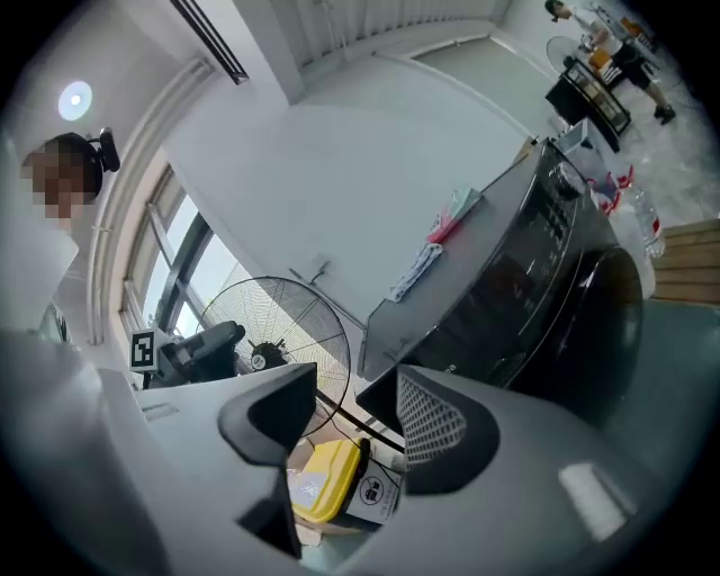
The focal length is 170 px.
Looking through the camera, point (394, 212) is about 904 mm away.
Looking through the camera, point (408, 150) is about 885 mm away.
Looking through the camera, point (468, 146) is about 843 mm away.
Looking through the camera, point (425, 282) is about 335 mm away.
Looking through the camera, point (254, 137) is about 984 mm away.
